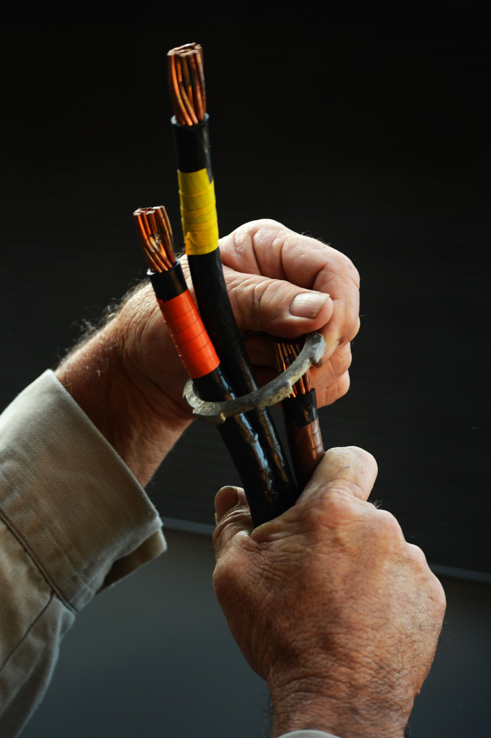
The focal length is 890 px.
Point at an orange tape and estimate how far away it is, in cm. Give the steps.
Pixel: (189, 335)
Edge pixels: (173, 297), (206, 373)
Span in the image = √((206 - 173)² + (373 - 297)²) = 83 px
Real span ≈ 3.8 cm
Depth = focal length · real span / span in the image = 890 · 3.8 / 83 = 40.7 cm
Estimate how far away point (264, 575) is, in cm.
45.5
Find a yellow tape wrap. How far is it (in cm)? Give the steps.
Pixel: (198, 211)
Edge pixels: (194, 172), (203, 253)
Span in the image = √((203 - 194)² + (253 - 172)²) = 81 px
Real span ≈ 3.6 cm
Depth = focal length · real span / span in the image = 890 · 3.6 / 81 = 39.6 cm
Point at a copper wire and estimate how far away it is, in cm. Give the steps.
Pixel: (187, 83)
Edge pixels: (184, 44), (190, 124)
Span in the image = √((190 - 184)² + (124 - 44)²) = 80 px
Real span ≈ 3.2 cm
Depth = focal length · real span / span in the image = 890 · 3.2 / 80 = 35.6 cm
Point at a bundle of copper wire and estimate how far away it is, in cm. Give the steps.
Pixel: (215, 294)
Edge pixels: (171, 51), (267, 516)
Span in the image = √((267 - 171)² + (516 - 51)²) = 475 px
Real span ≈ 22.4 cm
Depth = focal length · real span / span in the image = 890 · 22.4 / 475 = 42.0 cm
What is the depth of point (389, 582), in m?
0.444
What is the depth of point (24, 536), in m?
0.595
